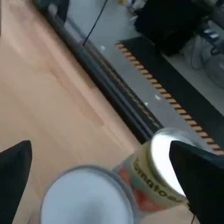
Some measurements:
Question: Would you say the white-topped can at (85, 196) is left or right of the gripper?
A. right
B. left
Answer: B

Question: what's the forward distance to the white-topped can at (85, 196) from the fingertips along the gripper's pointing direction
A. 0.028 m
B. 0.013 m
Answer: B

